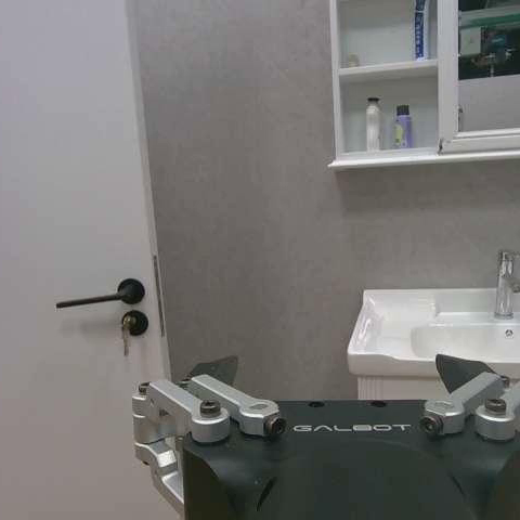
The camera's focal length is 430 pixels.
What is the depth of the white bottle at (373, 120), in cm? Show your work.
True size: about 14.2 cm
Edges: (373, 98), (373, 151)
Apparent size = 151 - 98 = 53 px
Depth = focal length * true size / apparent size = 430 * 14.2 / 53 = 115.2 cm
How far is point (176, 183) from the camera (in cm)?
135.2
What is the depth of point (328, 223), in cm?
128.1
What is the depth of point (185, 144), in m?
1.324
